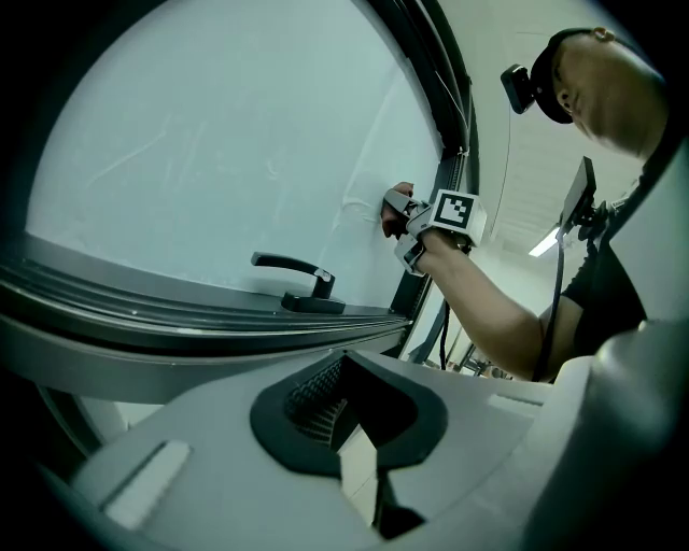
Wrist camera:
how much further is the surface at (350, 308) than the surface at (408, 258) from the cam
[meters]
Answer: 0.072 metres
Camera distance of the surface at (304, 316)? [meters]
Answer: 0.216 metres
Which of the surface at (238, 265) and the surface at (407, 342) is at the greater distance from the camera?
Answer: the surface at (407, 342)
